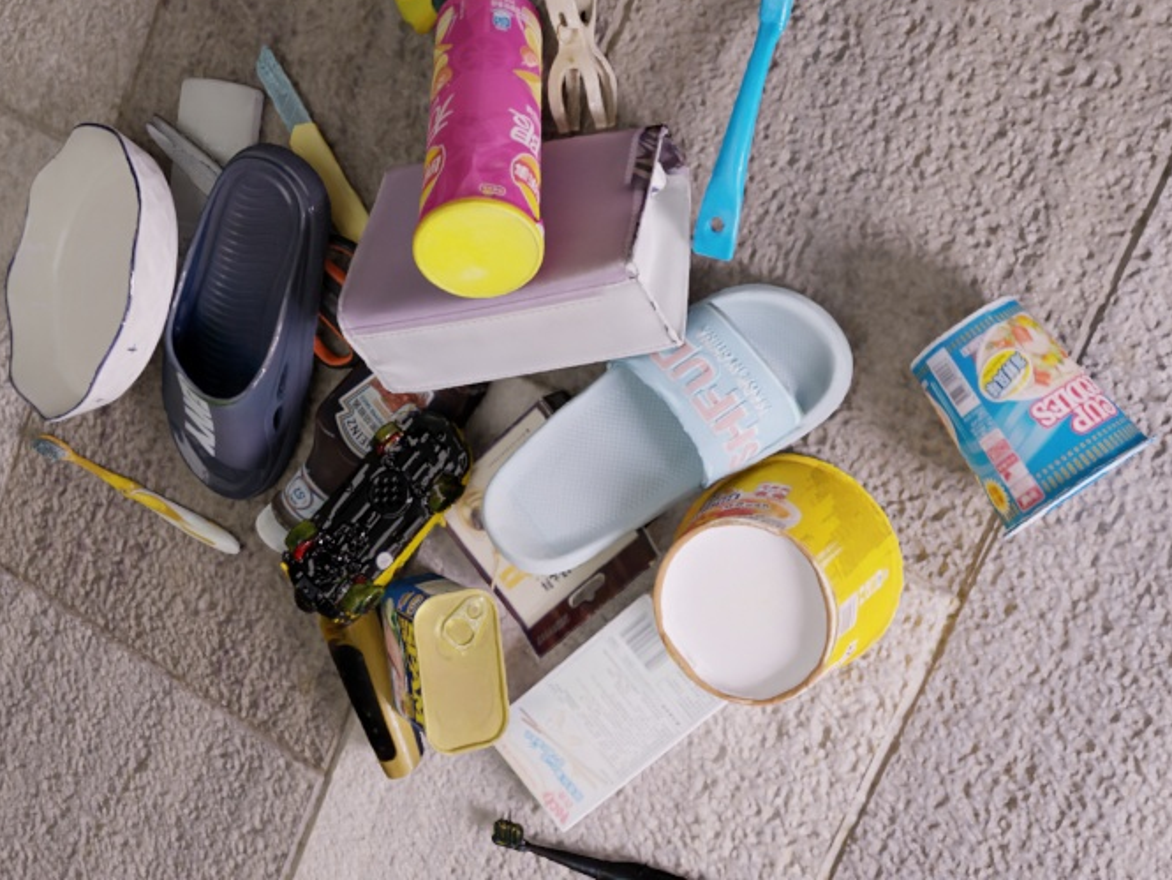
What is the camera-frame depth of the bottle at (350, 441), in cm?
109.4
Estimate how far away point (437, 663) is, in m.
1.02
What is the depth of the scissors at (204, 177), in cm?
109.9
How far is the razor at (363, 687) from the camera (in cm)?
109.7
